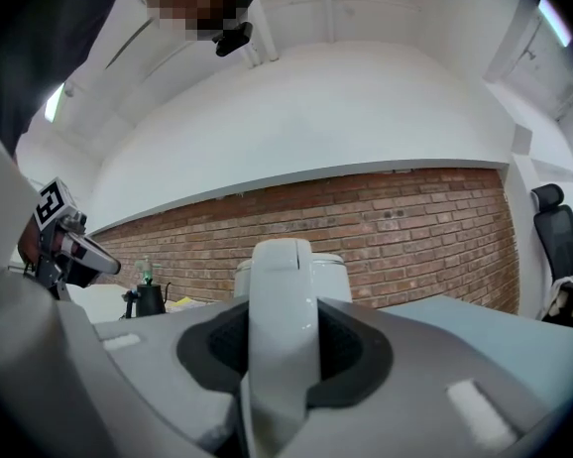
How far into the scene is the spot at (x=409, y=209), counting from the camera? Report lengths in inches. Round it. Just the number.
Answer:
25
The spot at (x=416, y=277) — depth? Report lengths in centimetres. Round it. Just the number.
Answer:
56
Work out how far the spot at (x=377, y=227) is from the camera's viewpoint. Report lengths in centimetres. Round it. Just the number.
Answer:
66
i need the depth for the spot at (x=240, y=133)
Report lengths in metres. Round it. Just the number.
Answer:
0.79
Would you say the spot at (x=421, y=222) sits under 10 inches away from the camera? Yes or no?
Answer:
no
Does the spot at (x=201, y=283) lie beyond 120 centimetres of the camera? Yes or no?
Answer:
no
